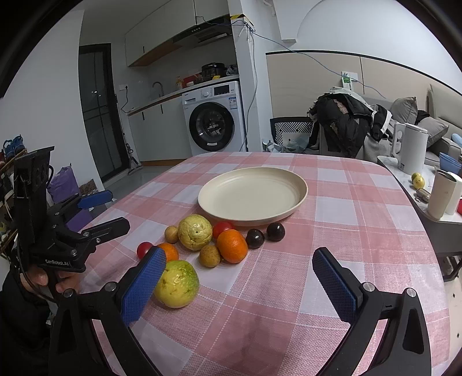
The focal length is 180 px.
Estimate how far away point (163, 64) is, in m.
2.010
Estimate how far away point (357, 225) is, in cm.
24.7
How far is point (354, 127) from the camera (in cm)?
97.7
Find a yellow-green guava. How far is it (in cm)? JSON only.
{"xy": [177, 283], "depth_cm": 15.6}
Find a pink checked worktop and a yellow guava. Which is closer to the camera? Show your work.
Pink checked worktop: at (346, 208), depth ≈ 29.1 cm
Yellow guava: at (195, 229), depth ≈ 22.9 cm
Comparison: 22.9 < 29.1
Closer: yellow guava
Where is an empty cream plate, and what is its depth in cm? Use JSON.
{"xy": [300, 188], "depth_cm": 34.1}
